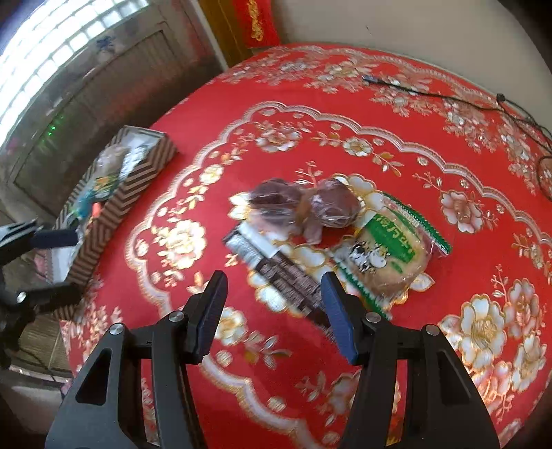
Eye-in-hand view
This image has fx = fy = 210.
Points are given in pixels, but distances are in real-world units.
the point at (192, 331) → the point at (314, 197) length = 97mm
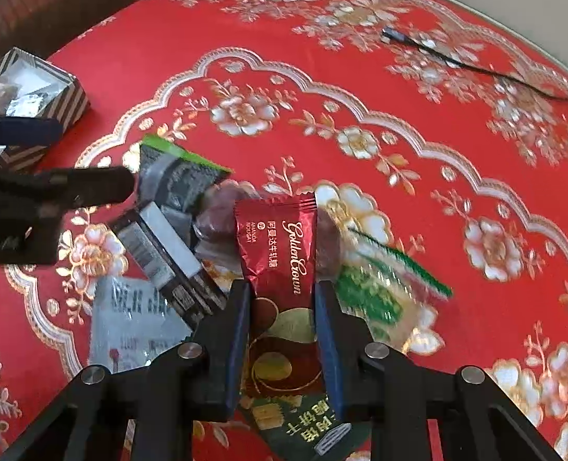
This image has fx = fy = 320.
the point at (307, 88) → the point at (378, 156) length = 82mm
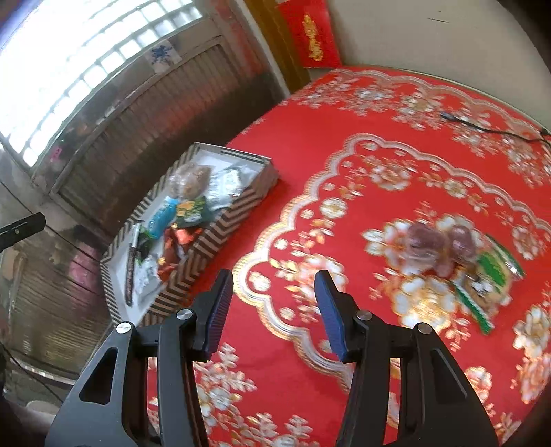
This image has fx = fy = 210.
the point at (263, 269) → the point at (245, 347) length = 85mm
